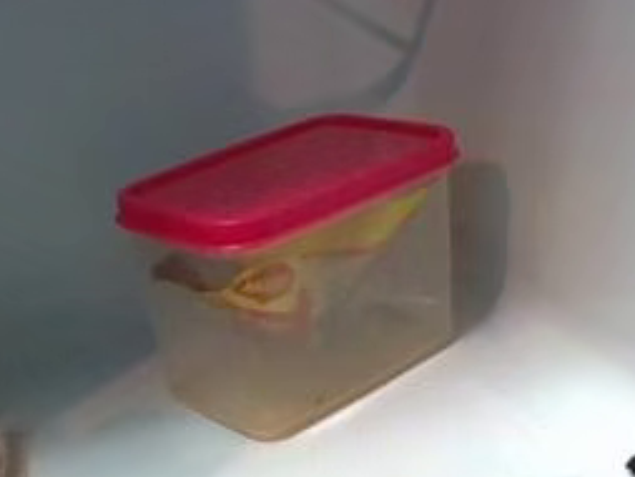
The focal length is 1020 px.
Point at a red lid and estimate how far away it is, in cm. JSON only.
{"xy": [272, 187], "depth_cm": 30.2}
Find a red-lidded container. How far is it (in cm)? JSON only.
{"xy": [294, 244], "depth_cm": 29.8}
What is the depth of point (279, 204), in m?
0.288
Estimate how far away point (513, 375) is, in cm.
28.7
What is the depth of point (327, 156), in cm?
31.7
